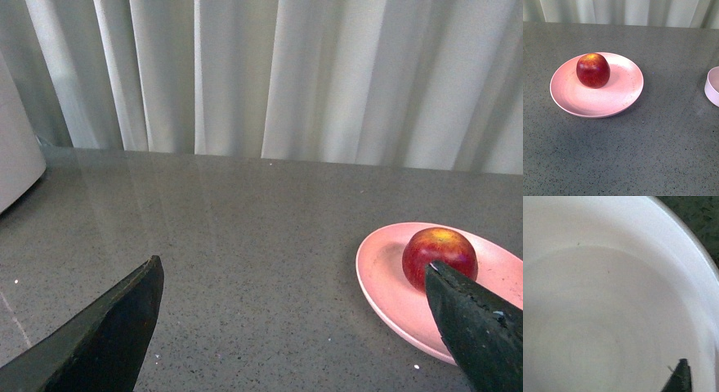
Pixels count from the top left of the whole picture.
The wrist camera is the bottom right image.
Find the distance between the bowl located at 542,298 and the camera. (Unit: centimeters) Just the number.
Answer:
13.2
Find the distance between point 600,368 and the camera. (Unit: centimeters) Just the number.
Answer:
12.3
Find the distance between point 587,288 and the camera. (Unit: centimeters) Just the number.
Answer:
12.6
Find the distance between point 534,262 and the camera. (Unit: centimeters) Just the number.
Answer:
13.2
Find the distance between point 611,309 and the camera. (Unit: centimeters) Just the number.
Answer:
12.2
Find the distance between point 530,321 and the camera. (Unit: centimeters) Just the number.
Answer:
13.4
